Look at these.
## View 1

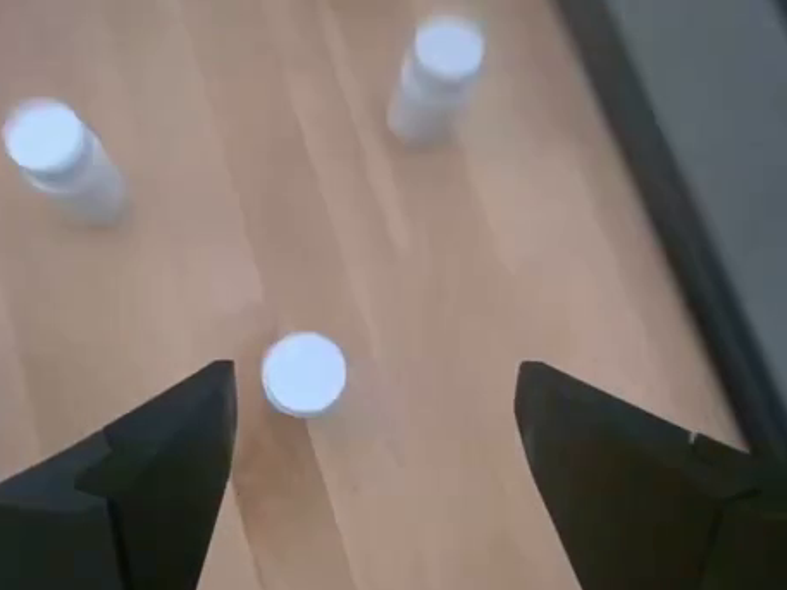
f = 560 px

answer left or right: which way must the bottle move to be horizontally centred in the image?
right
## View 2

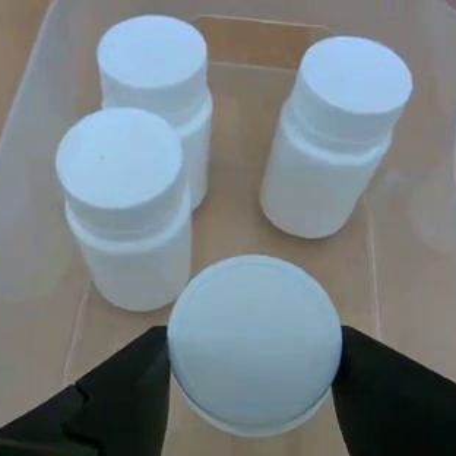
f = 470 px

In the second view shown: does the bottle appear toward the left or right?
right
